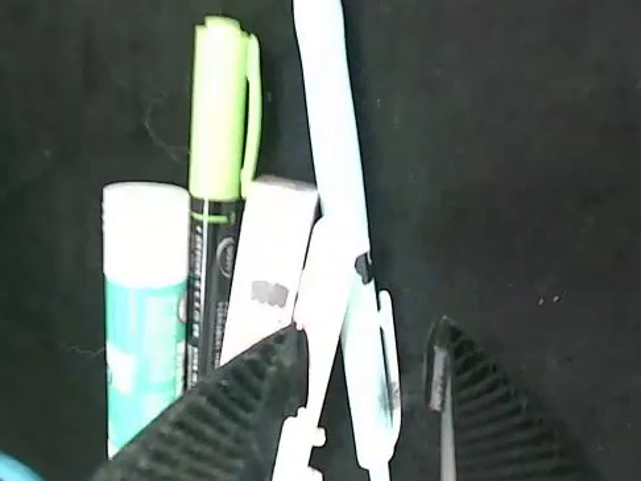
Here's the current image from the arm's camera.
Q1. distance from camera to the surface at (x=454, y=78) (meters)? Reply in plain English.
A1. Looks like 0.147 metres.

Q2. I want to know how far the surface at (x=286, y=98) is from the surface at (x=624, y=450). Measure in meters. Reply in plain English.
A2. That's roughly 0.140 metres.

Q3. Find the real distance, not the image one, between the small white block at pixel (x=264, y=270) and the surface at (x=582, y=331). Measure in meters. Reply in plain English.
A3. ~0.090 metres

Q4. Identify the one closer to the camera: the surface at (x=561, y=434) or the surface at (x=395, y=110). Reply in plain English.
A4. I'd say the surface at (x=561, y=434).

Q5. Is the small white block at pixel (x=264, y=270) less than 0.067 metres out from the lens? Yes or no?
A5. no

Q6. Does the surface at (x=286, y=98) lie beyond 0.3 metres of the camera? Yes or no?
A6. no

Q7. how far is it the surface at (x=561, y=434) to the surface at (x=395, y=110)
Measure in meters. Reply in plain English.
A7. I get 0.087 metres.

